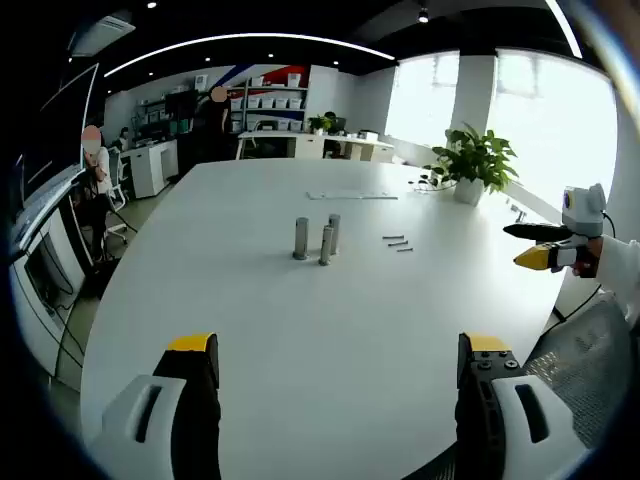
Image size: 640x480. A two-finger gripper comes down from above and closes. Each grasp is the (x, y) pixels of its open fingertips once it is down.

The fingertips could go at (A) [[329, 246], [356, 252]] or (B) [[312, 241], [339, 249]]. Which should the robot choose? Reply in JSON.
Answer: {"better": "B", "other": "finger_hits_object"}

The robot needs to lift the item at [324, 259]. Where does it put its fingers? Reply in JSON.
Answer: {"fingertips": [[314, 244], [337, 247]]}

